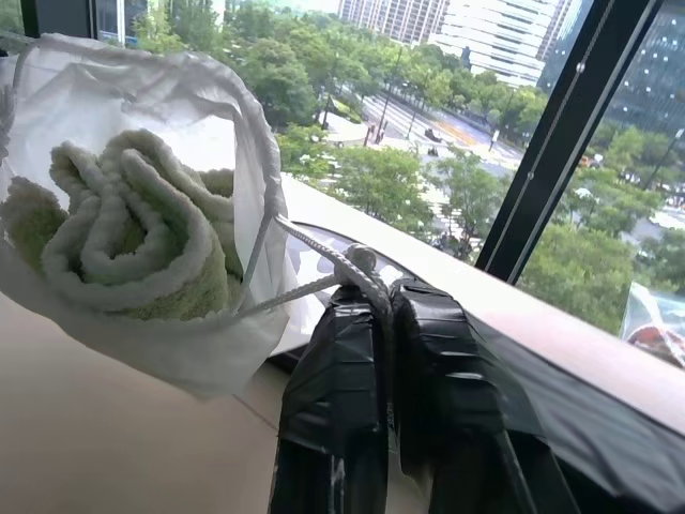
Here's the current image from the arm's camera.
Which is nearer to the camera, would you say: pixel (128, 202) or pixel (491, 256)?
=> Pixel (128, 202), by the look of it.
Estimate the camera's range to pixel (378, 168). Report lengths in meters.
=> Pixel (378, 168) sits about 1.063 m away.
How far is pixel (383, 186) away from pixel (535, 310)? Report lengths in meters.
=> approx 0.557 m
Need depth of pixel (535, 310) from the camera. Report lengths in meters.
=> It's roughly 0.597 m from the lens.
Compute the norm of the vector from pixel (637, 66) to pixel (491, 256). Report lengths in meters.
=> I get 0.405 m.
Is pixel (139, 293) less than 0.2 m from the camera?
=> Yes
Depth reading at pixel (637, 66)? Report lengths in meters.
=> 0.694 m, roughly.
